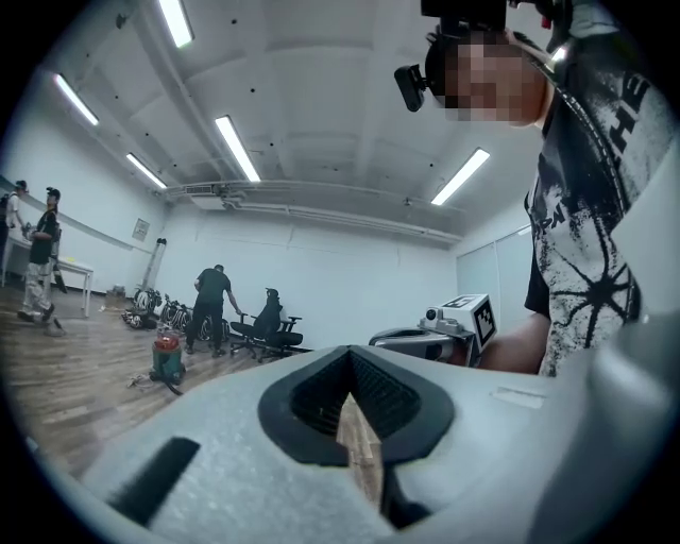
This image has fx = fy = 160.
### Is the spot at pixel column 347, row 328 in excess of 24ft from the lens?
No.

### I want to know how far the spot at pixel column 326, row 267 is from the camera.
11.0ft.

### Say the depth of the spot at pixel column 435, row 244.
12.1ft.

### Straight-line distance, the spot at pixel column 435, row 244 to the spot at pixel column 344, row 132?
10.3ft.

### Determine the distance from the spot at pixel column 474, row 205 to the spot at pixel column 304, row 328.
14.5ft.

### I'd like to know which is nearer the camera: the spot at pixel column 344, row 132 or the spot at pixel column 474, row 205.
The spot at pixel column 344, row 132.

